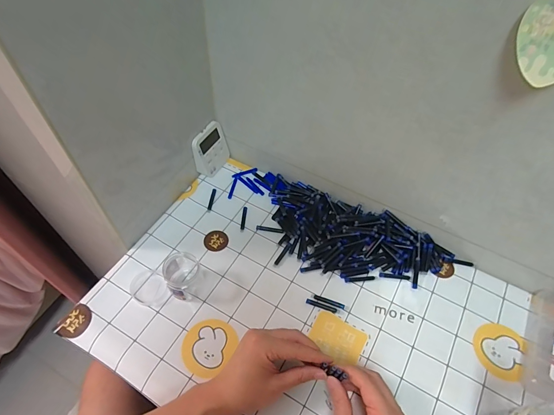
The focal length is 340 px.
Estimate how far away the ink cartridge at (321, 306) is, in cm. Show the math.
Edges: (306, 300), (337, 311)
Physical span ≈ 4.8 cm
Span in the image = √((337 - 306)² + (311 - 300)²) = 33 px
Depth = focal length · physical span / span in the image = 340 · 4.8 / 33 = 49.5 cm
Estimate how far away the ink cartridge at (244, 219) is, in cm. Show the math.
Edges: (245, 206), (242, 230)
Physical span ≈ 4.2 cm
Span in the image = √((245 - 242)² + (230 - 206)²) = 24 px
Depth = focal length · physical span / span in the image = 340 · 4.2 / 24 = 59.5 cm
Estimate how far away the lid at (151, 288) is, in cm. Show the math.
Edges: (129, 288), (167, 288)
Physical span ≈ 5.8 cm
Span in the image = 167 - 129 = 38 px
Depth = focal length · physical span / span in the image = 340 · 5.8 / 38 = 51.9 cm
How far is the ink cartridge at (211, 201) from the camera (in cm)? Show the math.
Edges: (214, 188), (209, 210)
Physical span ≈ 4.1 cm
Span in the image = √((214 - 209)² + (210 - 188)²) = 23 px
Depth = focal length · physical span / span in the image = 340 · 4.1 / 23 = 60.6 cm
